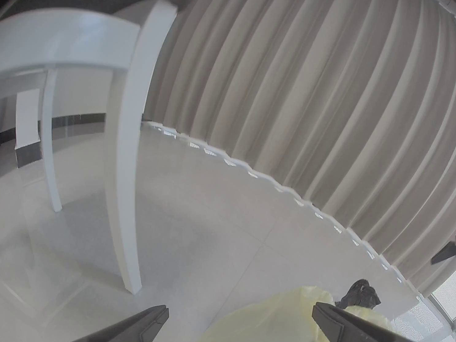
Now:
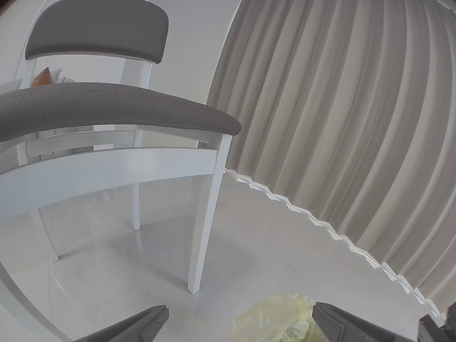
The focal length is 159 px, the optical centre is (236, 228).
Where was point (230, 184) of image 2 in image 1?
[182, 150]
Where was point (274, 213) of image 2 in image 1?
[234, 179]
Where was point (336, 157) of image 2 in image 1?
[302, 119]
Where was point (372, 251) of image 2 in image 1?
[337, 216]
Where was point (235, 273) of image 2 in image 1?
[192, 255]
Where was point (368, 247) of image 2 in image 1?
[333, 212]
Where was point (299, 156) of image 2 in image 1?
[261, 117]
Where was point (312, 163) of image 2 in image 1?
[276, 125]
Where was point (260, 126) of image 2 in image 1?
[218, 84]
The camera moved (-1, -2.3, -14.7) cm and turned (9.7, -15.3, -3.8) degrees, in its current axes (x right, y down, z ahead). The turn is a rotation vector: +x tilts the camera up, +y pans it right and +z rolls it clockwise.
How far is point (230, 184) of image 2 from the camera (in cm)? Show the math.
Match in image 1: (182, 150)
Lens distortion: too large to triangulate
Depth by eye ≈ 140.0 cm
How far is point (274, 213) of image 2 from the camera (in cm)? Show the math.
Match in image 1: (234, 179)
Lens distortion: small
Without the rotation = (234, 179) rotated by (-9.7, 15.3, 3.8) degrees = (279, 208)
Shift in x = 279 − 274 = 5 px, too small to triangulate
Depth by eye ≈ 111.6 cm
